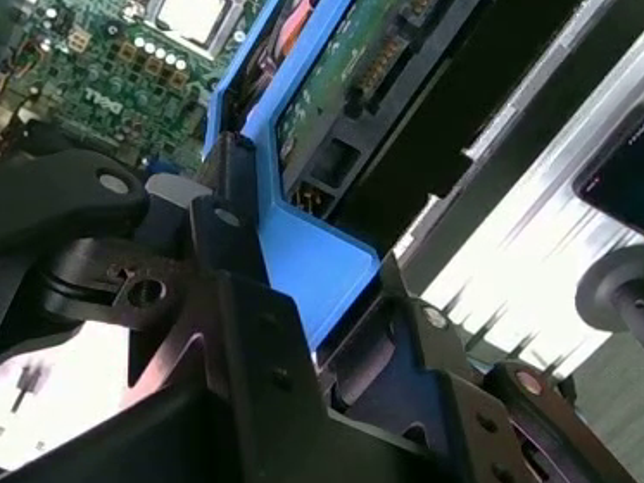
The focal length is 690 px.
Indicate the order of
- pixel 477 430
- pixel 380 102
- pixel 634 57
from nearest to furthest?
pixel 477 430 → pixel 380 102 → pixel 634 57

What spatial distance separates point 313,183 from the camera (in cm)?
13.8

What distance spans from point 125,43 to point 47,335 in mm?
361

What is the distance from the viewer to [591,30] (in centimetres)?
29.5

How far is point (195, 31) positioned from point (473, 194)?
0.680 ft

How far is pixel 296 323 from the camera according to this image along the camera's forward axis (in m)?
0.094

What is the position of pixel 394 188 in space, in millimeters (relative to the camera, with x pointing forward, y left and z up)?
(135, -14, 10)

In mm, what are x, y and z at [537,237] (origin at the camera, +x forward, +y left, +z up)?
(550, -165, 3)

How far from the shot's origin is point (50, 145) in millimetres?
386

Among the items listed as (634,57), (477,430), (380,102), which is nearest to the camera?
(477,430)

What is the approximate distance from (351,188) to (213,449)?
72 millimetres

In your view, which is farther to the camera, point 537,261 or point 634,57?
point 537,261

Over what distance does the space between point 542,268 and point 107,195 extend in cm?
50.8

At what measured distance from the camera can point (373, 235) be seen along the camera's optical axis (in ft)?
0.459

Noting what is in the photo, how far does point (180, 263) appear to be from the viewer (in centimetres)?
10.9

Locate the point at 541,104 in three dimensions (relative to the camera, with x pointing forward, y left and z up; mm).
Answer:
(309, -94, 60)

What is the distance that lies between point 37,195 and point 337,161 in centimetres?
6.1

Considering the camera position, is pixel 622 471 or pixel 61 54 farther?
pixel 61 54

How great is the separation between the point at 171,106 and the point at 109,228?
0.369 meters

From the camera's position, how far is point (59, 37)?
0.421 metres

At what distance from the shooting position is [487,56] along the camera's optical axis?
0.122 m

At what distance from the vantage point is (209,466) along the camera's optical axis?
0.243 feet
